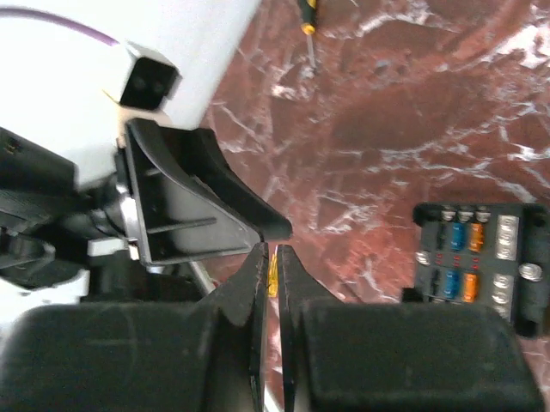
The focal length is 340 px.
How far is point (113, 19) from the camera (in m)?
0.51
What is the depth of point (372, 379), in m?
0.03
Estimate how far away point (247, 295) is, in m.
0.09
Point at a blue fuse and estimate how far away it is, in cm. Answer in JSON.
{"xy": [459, 233], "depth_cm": 23.8}
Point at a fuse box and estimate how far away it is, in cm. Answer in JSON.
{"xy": [482, 255], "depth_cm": 22.9}
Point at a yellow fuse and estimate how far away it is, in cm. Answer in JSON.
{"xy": [476, 227], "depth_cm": 22.9}
